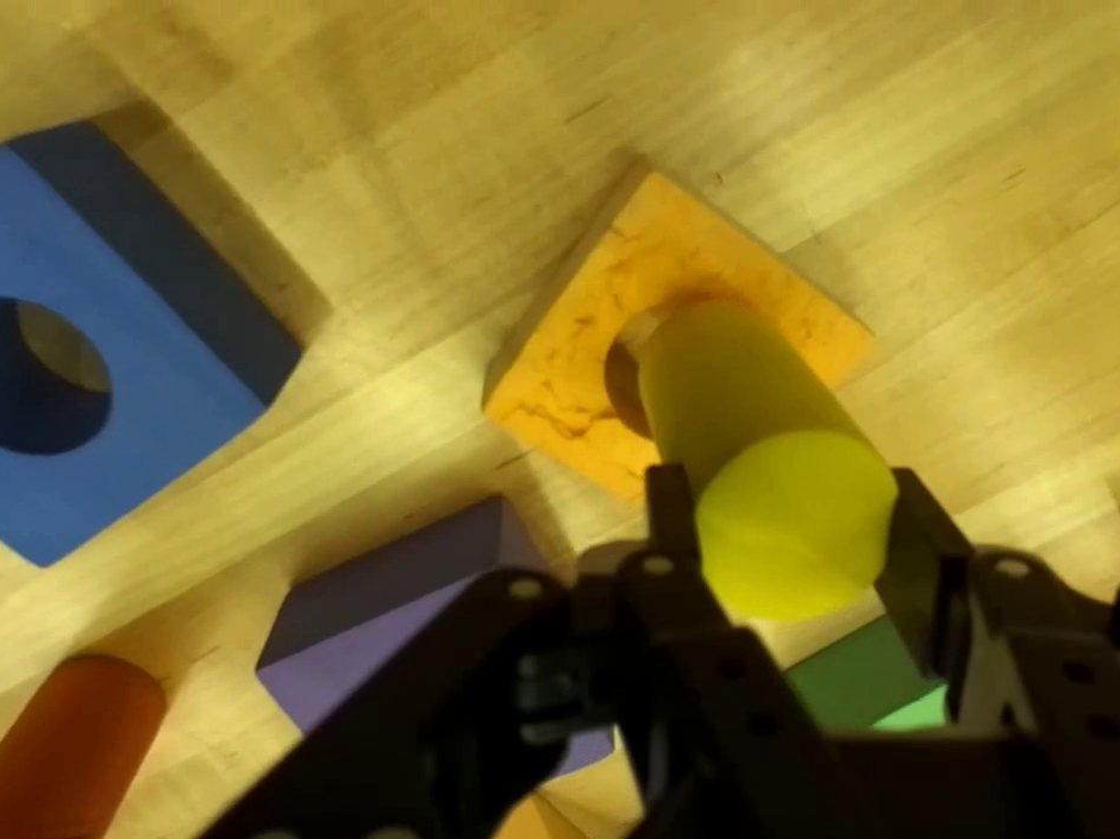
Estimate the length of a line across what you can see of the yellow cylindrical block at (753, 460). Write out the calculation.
Physical span ~ 3.0 cm
Opposite edges: (692, 483), (854, 423)
Span in the image = sqrt((854 - 692)**2 + (483 - 423)**2) = 173 px
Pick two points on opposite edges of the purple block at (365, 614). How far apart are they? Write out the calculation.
Physical span ~ 8.0 cm
Opposite edges: (265, 685), (514, 511)
Span in the image = sqrt((514 - 265)**2 + (685 - 511)**2) = 304 px
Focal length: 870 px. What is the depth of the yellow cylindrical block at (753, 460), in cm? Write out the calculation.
Distance = focal length * physical span / span in the image = 870 * 3.0 / 173 = 15.1 cm
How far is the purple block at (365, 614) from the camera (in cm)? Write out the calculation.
Distance = focal length * physical span / span in the image = 870 * 8.0 / 304 = 22.9 cm
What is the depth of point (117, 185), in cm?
19.8
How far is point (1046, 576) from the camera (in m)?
0.125
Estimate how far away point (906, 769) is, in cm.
8.9
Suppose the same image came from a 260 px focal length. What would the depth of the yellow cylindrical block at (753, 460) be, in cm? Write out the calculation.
Distance = focal length * physical span / span in the image = 260 * 3.0 / 173 = 4.5 cm
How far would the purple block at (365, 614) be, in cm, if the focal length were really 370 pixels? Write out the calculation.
Distance = focal length * physical span / span in the image = 370 * 8.0 / 304 = 9.7 cm
